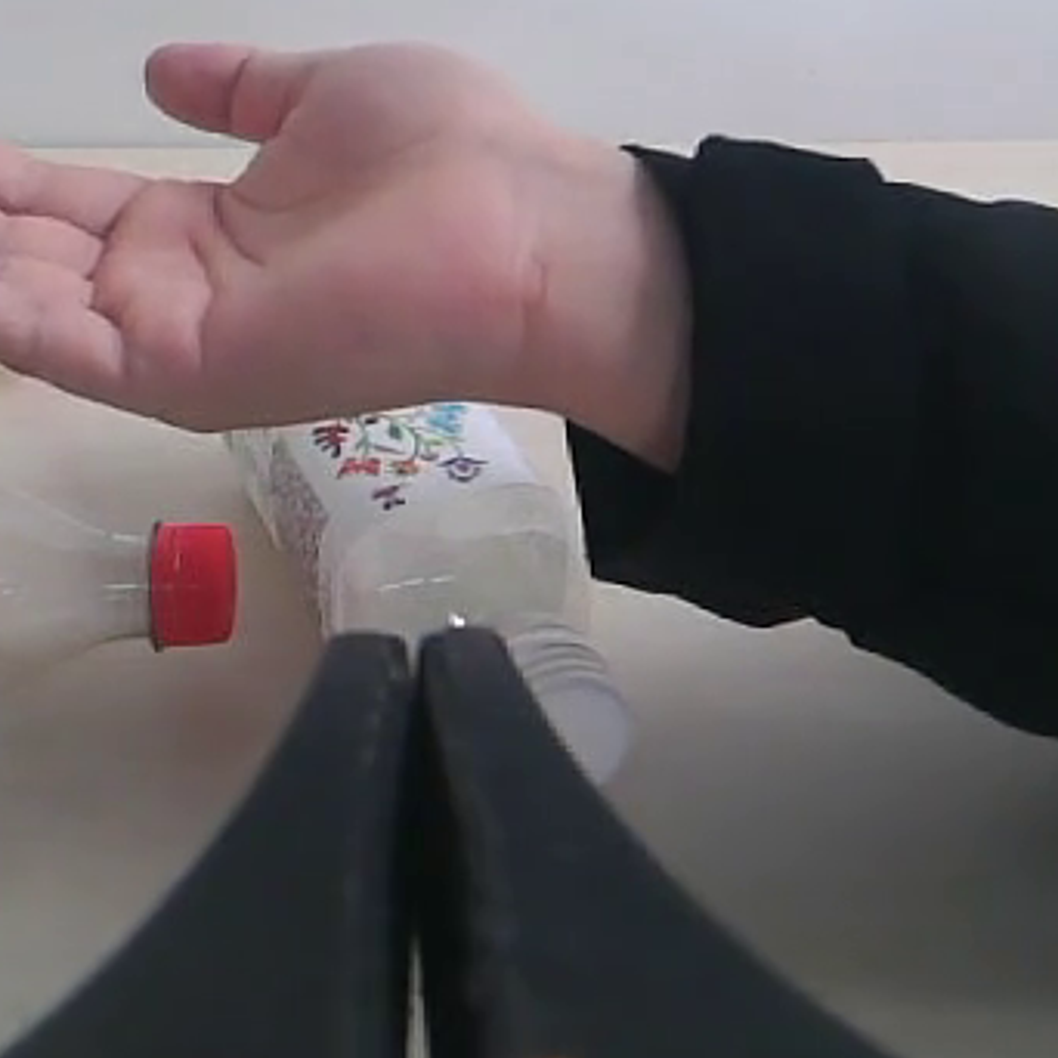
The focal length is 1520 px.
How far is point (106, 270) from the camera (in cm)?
27.4
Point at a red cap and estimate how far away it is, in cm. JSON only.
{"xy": [190, 552], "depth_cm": 36.0}
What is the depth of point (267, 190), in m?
0.275
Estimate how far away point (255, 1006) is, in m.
0.069
